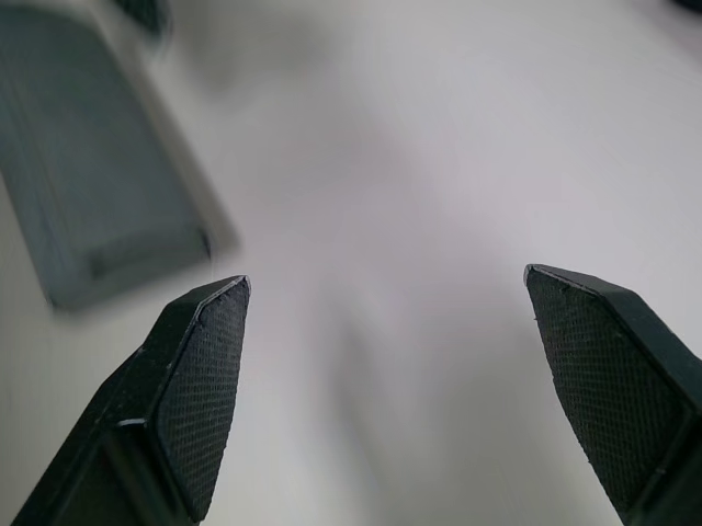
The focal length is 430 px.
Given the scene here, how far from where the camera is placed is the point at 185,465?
0.064 meters

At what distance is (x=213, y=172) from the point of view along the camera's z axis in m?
0.234

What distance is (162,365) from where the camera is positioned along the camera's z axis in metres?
0.062

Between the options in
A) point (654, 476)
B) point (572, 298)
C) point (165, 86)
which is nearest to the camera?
point (654, 476)

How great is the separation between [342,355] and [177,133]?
16.1cm

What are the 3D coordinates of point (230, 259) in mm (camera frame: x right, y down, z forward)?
(-54, -2, 206)

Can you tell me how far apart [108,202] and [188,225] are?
3.8 centimetres

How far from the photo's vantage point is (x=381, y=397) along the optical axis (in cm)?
17.5

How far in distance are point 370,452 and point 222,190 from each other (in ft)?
0.487

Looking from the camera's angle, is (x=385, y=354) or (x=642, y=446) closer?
(x=642, y=446)

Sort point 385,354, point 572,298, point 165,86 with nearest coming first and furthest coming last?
point 572,298, point 385,354, point 165,86

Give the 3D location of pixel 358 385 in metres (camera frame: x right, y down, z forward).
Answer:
(0.005, 0.050, 0.177)

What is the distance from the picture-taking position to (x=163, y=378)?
6.1cm

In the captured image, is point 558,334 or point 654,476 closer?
point 654,476

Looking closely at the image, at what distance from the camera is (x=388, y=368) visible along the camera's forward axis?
181 millimetres

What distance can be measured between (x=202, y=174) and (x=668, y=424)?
0.730 feet

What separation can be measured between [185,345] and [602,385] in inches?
2.68

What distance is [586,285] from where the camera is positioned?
7.8 cm

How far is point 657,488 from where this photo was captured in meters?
0.060

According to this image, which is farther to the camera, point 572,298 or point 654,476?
point 572,298

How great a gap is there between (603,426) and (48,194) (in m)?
0.226

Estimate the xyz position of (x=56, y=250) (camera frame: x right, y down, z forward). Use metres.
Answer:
(-0.126, -0.005, 0.186)

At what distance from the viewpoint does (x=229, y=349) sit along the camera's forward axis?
0.087 m
